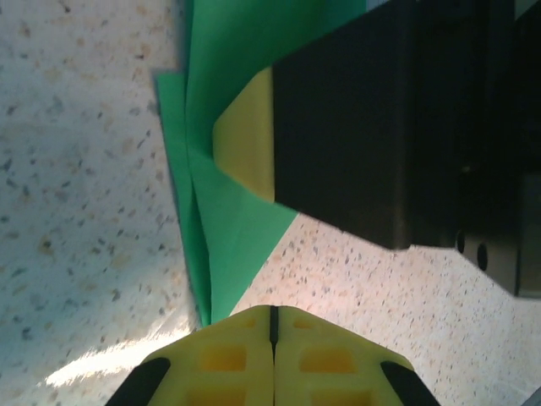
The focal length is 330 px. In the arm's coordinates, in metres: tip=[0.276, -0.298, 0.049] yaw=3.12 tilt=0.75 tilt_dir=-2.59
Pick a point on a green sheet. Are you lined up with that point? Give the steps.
Green sheet: at (232, 228)
Going straight down, the gripper lands at: (212, 286)
Error right in the picture ≈ 0.009 m
Error up in the picture ≈ 0.020 m
Picture right, in the arm's axes = (cos(yaw), sin(yaw)) = (cos(3.12), sin(3.12)) = (-1.000, 0.022)
Picture up, in the arm's axes = (-sin(yaw), cos(yaw)) = (-0.022, -1.000)
Move = error right × picture right + error up × picture up = 0.009 × (-1.000, 0.022) + 0.020 × (-0.022, -1.000) = (-0.009, -0.020) m
Goal = tip + move = (0.276, -0.298) + (-0.009, -0.020) = (0.267, -0.318) m
Length of the move = √((-0.009)² + (-0.020)²) = 0.022 m
Lined up (within 0.02 m)? 0.022 ≥ 0.02, so no
